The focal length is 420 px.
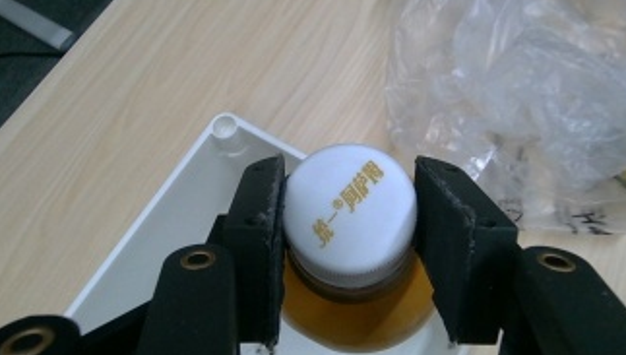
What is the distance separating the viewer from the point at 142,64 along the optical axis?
0.41m

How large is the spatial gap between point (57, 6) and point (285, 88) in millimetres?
1421

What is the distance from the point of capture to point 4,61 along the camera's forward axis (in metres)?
1.36

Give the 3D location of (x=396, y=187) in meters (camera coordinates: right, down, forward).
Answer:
(0.018, 0.002, 0.092)

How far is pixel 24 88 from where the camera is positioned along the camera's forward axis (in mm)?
1308

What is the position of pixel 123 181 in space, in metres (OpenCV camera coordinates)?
(-0.164, 0.003, 0.363)

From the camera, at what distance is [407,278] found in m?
0.10

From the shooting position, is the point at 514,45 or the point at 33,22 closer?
the point at 514,45

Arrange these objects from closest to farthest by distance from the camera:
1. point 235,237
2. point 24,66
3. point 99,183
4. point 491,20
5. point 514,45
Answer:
point 235,237
point 514,45
point 491,20
point 99,183
point 24,66

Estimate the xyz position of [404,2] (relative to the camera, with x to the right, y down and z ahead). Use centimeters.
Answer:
(7.5, -14.4, 34.1)

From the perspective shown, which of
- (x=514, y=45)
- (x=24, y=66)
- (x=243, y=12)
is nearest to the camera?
(x=514, y=45)

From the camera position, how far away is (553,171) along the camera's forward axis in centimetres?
27.1

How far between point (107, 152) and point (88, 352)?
350 millimetres

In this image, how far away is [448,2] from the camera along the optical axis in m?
0.34

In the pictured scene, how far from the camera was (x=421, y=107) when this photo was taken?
33.2 centimetres

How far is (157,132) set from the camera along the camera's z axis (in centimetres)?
37.6

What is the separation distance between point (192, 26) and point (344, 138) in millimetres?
198

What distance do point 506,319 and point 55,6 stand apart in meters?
1.72

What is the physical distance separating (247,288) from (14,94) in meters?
1.56

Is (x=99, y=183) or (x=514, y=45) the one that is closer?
(x=514, y=45)

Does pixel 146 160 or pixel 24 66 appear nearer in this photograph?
pixel 146 160

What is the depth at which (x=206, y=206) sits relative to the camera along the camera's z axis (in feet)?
1.03

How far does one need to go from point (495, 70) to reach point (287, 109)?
0.557 feet
